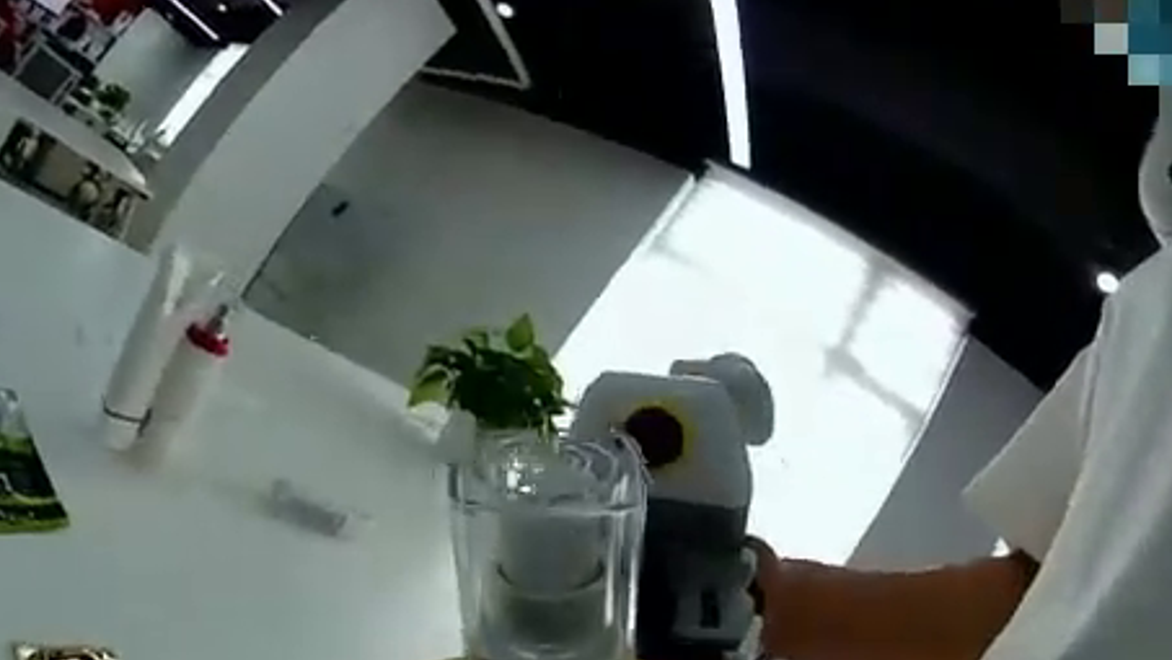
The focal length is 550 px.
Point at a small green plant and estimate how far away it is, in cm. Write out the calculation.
Pixel: (498, 376)
Opposite edges: (422, 364), (559, 376)
Size in the image = √((559 − 422)² + (376 − 364)²) = 138 px
Physical size ≈ 32.9 cm
Distance from the camera = focal length × physical size ÷ size in the image = 550 × 32.9 ÷ 138 = 131.1 cm
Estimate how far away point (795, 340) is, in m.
2.52
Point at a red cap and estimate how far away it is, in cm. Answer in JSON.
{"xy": [210, 337], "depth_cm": 39.1}
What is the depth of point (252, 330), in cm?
104.7
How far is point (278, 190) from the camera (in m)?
2.52
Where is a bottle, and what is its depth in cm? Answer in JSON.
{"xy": [544, 614], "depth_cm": 8.5}
